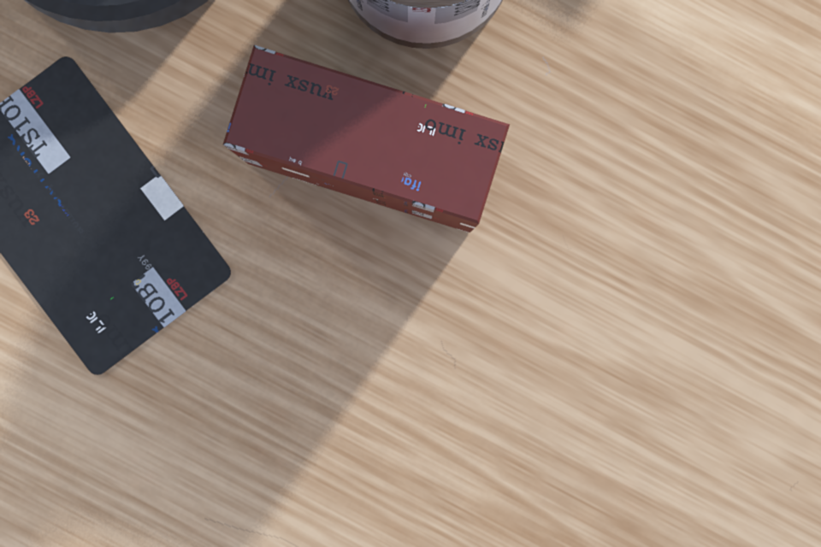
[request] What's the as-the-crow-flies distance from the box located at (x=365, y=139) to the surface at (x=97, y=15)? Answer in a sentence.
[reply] The Euclidean distance from the box located at (x=365, y=139) to the surface at (x=97, y=15) measures 105 mm.
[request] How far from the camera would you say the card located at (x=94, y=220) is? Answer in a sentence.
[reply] From the look of it, the card located at (x=94, y=220) is 631 mm from the camera.
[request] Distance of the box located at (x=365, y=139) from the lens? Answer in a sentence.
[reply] From the look of it, the box located at (x=365, y=139) is 545 mm from the camera.
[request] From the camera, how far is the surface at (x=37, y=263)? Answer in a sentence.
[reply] The depth of the surface at (x=37, y=263) is 631 mm.
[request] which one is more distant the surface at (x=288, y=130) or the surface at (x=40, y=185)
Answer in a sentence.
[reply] From the camera's viewpoint, the farther of the surface at (x=288, y=130) and the surface at (x=40, y=185) is the surface at (x=40, y=185).
